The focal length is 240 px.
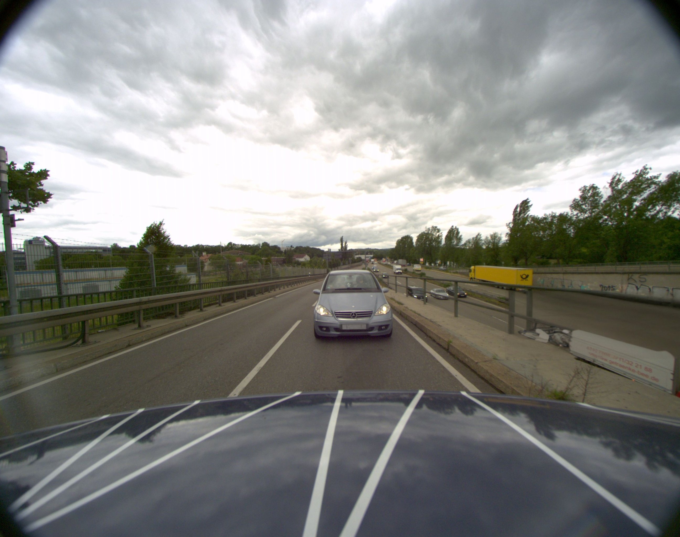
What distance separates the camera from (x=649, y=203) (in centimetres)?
3700

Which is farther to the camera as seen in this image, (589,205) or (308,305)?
(589,205)

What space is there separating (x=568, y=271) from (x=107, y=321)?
2043 inches

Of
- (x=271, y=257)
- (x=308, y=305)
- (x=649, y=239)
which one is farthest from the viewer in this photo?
(x=649, y=239)

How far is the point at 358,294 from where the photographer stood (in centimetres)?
578

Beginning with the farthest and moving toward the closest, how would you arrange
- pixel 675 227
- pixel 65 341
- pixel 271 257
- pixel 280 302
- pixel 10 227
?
pixel 675 227 → pixel 271 257 → pixel 280 302 → pixel 65 341 → pixel 10 227

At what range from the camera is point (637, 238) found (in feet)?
133

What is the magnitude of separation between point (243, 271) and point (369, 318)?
1186 centimetres

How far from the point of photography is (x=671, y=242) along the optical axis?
30.7m

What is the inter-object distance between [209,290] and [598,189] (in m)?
65.9

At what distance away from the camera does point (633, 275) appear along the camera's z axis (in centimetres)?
2846

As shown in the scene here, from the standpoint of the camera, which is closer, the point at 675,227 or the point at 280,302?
the point at 280,302

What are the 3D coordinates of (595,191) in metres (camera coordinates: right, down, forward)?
(47.19, -14.77, 44.37)

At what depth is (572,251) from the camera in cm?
4624

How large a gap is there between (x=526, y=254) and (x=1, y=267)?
76.3 m

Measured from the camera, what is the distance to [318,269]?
48.0m

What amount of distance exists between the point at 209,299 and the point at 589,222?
205 feet

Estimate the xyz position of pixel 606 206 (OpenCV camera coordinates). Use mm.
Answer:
(45836, -11189, 41334)

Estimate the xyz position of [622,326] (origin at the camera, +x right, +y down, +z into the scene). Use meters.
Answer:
(12.28, 2.44, 10.45)

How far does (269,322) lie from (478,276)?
55.1 m

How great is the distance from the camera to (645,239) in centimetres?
3862

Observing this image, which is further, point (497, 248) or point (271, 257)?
point (497, 248)

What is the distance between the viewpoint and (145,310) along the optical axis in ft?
20.6
